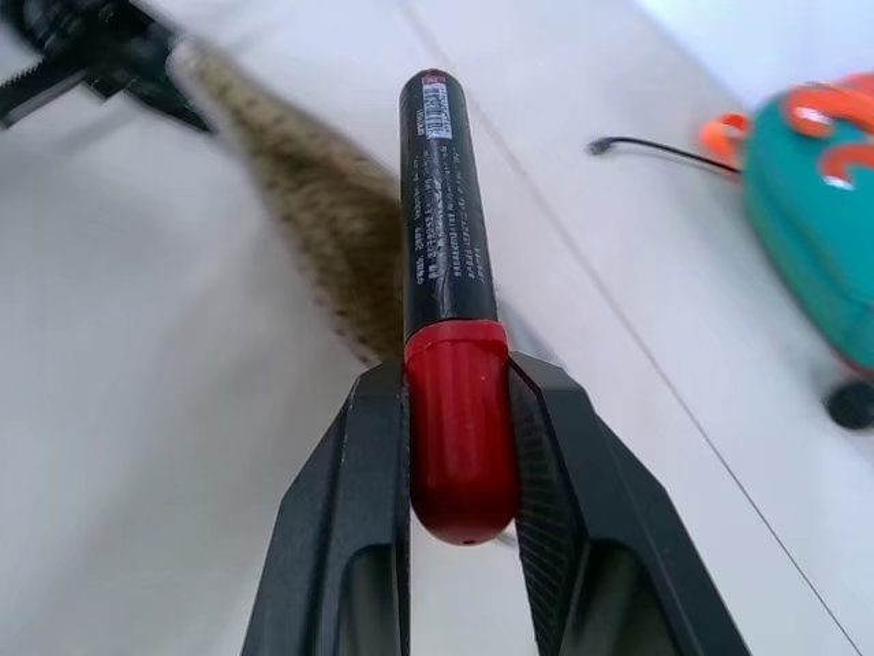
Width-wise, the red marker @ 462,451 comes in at 1.7 cm.
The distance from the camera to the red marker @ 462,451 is 8.2 cm.
